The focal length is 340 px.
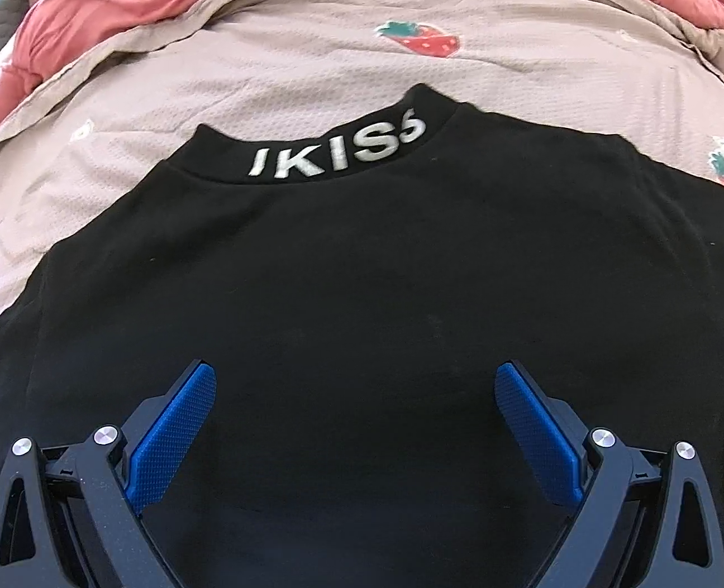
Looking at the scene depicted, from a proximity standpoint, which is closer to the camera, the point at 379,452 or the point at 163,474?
the point at 163,474

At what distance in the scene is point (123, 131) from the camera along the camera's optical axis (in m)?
0.20

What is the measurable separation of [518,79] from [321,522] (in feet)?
0.89

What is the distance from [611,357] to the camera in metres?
0.11

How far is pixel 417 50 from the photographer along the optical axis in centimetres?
19.6

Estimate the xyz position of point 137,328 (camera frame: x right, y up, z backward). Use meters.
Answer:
(-0.102, -0.017, -0.133)

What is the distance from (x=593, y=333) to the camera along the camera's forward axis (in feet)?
0.39

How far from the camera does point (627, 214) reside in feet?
0.44

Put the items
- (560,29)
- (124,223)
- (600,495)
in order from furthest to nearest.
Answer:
(560,29) > (124,223) > (600,495)

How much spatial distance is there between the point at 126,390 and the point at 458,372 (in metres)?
0.14

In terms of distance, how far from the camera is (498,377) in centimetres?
11.0

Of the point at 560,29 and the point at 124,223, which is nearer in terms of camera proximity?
the point at 124,223

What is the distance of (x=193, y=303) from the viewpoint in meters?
0.14

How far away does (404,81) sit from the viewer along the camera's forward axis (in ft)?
0.61

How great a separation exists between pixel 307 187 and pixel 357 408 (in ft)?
0.33

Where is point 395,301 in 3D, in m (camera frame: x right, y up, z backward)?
(0.013, -0.003, -0.130)

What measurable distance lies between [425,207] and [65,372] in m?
0.20

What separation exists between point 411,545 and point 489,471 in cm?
3.7

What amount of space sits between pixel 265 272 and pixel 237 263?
0.048 feet

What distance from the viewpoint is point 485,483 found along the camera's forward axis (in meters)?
0.10

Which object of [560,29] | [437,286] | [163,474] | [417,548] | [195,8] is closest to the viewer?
[163,474]

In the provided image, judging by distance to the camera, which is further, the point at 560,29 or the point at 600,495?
the point at 560,29

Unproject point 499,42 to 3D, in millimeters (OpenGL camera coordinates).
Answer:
(110, 193, -199)
